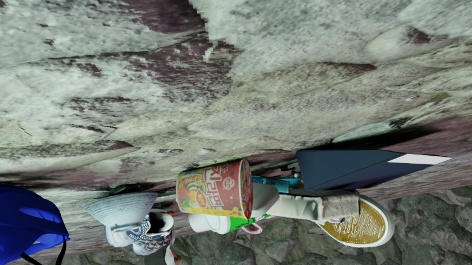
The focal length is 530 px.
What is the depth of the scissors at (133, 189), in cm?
98.1
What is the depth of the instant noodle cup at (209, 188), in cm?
85.6
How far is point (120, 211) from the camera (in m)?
0.927
